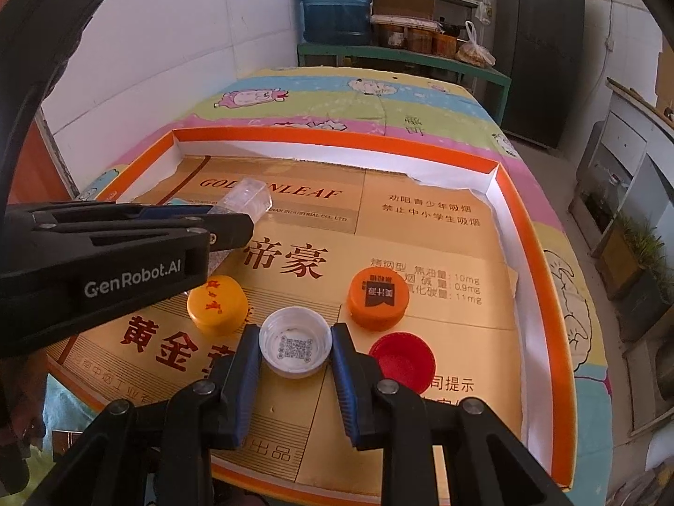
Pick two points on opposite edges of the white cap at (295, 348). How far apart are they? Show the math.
Physical size ≈ 3.0 cm
Endpoints: (295, 306), (295, 378)
Size in the image = 378 - 306 = 72 px
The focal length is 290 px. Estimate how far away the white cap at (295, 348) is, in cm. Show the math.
Depth = focal length × physical size / size in the image = 290 × 3.0 / 72 = 12.1 cm
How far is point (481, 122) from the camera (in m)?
0.330
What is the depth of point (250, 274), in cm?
15.5
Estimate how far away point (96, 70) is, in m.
0.225
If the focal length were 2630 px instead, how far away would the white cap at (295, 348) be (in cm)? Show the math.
Depth = focal length × physical size / size in the image = 2630 × 3.0 / 72 = 109.6 cm
